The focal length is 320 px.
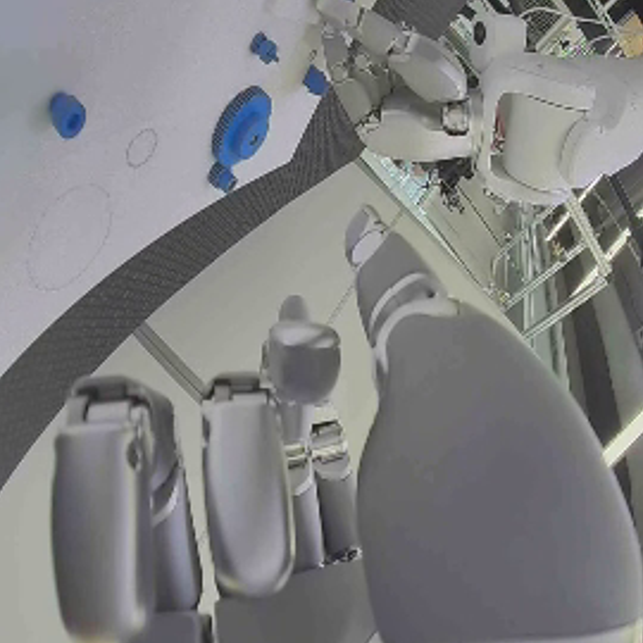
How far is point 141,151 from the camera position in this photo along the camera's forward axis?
193mm

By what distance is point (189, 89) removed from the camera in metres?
0.194

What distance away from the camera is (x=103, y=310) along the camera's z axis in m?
0.268

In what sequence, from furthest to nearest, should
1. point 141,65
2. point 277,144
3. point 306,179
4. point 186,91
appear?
point 306,179 > point 277,144 > point 186,91 > point 141,65

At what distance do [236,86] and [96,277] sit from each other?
0.161m

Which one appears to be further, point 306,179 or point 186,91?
point 306,179

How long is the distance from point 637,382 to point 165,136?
283.3cm

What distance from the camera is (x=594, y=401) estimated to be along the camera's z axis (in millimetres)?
1882

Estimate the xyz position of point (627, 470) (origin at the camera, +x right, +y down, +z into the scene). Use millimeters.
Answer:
(2144, 802, 1485)

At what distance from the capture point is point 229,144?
260 mm

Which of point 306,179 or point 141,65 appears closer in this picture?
point 141,65

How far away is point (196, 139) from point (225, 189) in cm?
6.1

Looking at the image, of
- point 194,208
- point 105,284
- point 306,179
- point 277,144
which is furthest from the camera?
point 306,179

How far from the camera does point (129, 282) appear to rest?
0.285 metres

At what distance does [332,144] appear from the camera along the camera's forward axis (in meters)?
0.561

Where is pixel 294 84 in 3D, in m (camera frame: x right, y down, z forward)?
(-0.034, -0.194, 0.304)

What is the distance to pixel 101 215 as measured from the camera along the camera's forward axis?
19.3cm

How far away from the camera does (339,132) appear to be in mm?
547

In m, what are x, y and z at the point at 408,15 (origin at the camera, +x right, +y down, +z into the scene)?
(0.106, -0.355, 0.379)

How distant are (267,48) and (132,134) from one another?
107 mm

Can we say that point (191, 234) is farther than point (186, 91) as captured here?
Yes

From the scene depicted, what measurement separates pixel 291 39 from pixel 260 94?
0.152 feet

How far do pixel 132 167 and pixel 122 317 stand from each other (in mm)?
163
